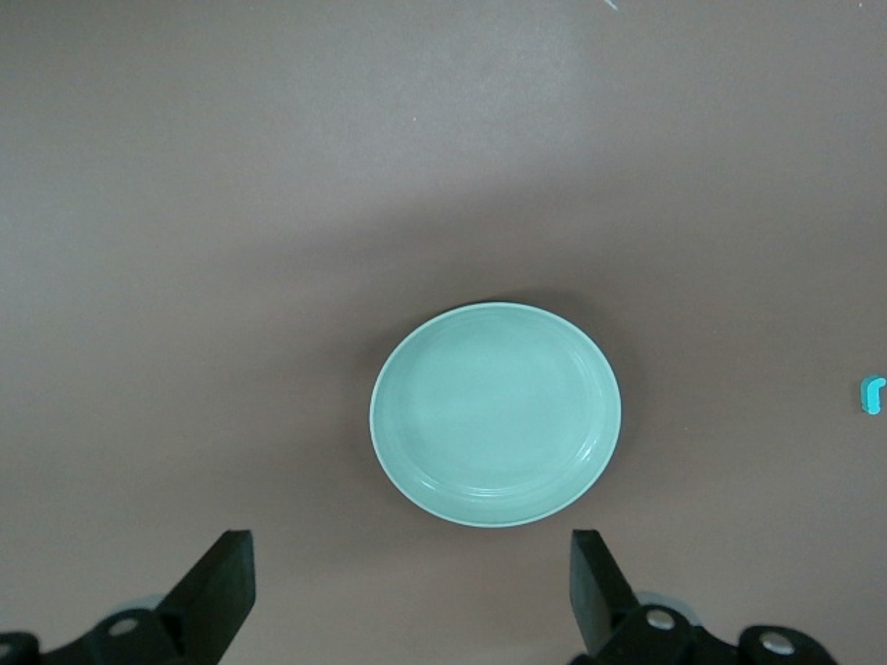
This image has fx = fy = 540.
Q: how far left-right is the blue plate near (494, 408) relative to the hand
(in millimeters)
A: That's 48 millimeters right.
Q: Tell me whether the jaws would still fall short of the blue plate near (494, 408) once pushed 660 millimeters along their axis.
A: Nope
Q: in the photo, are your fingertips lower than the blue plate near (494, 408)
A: Yep.
